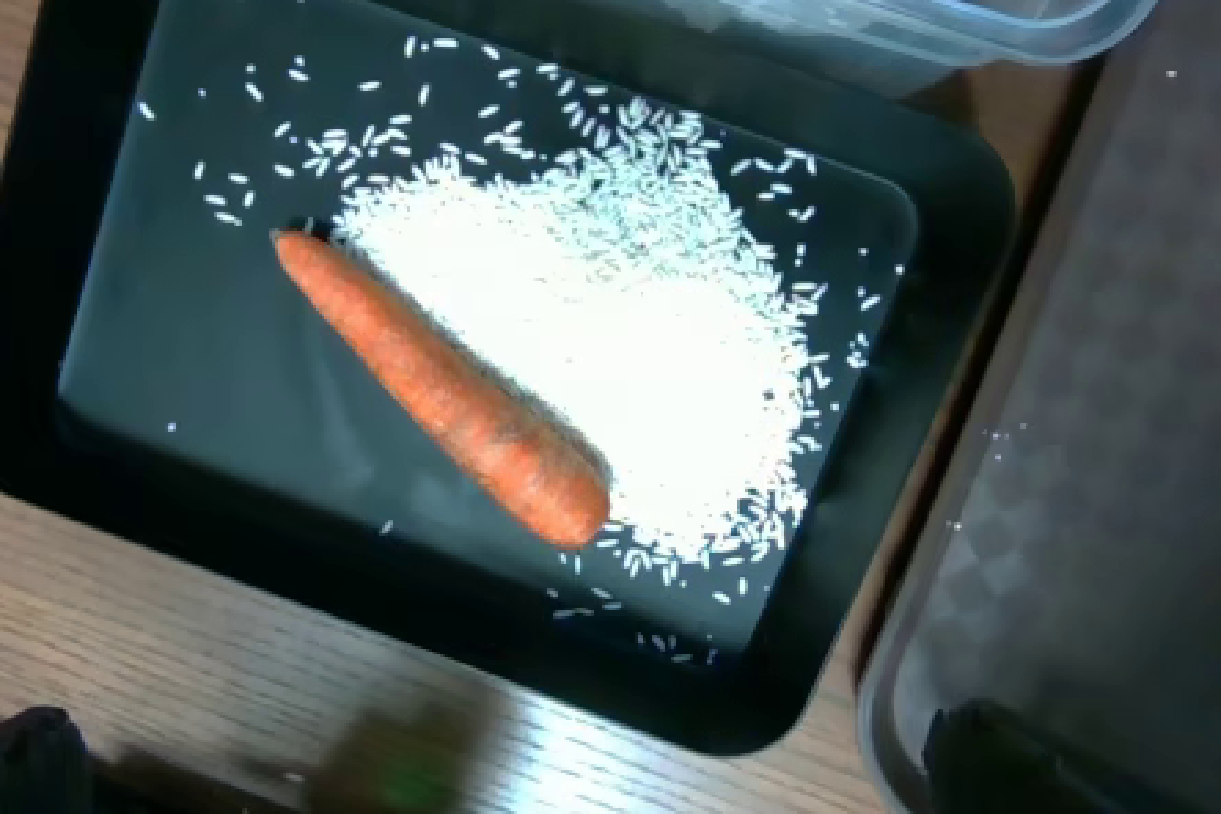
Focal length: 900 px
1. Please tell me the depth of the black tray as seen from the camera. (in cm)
It's 28.6 centimetres away.
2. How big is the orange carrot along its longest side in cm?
Approximately 13.3 centimetres.
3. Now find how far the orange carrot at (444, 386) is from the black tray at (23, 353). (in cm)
About 13.8 centimetres apart.
